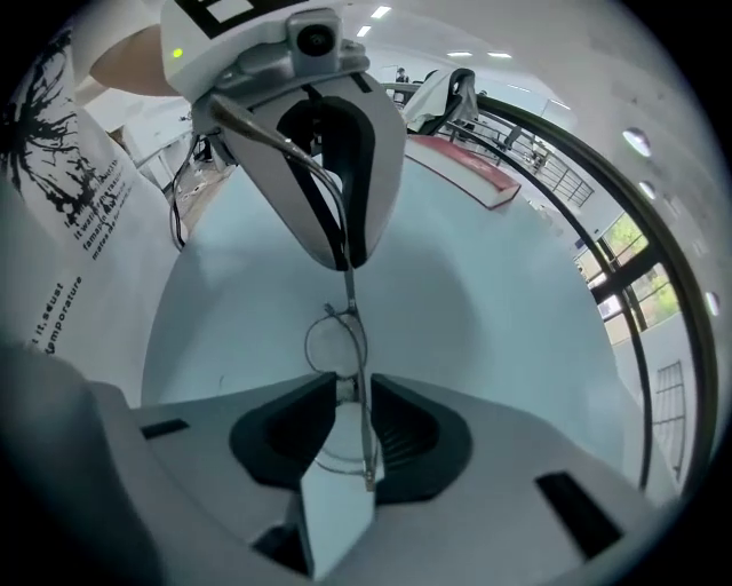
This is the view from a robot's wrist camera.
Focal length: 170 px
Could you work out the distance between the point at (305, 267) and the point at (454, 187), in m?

roughly 0.368 meters

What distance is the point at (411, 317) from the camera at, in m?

roughly 0.172 meters

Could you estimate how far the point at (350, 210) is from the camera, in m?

roughly 0.086 meters

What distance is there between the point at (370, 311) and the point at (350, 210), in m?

roughly 0.108 meters

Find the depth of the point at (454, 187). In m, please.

roughly 0.323 meters

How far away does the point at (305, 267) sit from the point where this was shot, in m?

roughly 0.193 meters

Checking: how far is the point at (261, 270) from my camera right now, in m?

roughly 0.188 meters

